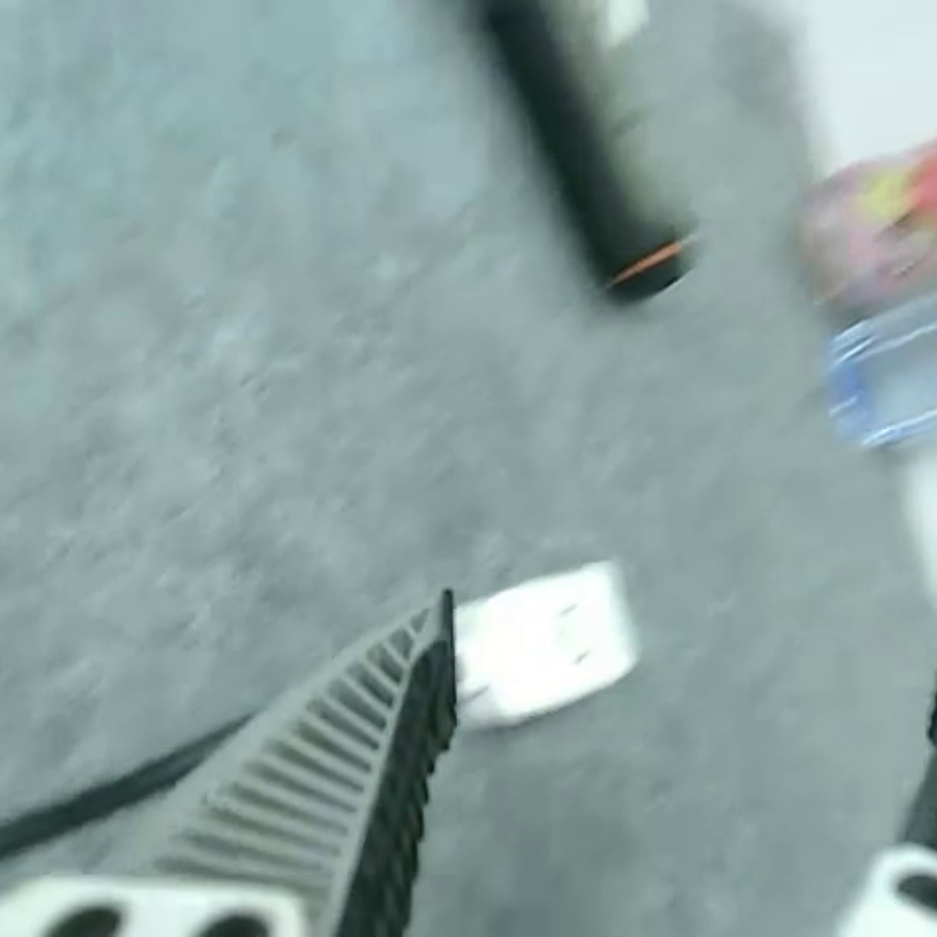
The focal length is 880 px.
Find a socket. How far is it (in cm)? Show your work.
Pixel: (541, 641)
Endpoints: (520, 584), (558, 710)
Apparent span = sqrt((558 - 520)**2 + (710 - 584)**2) = 132 px
Actual span ~ 3.1 cm
Distance from the camera = focal length * actual span / apparent span = 880 * 3.1 / 132 = 20.7 cm
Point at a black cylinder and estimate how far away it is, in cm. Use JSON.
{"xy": [580, 137], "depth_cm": 28.4}
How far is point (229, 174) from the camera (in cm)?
20.8
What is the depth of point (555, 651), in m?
0.21
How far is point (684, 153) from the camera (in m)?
0.39
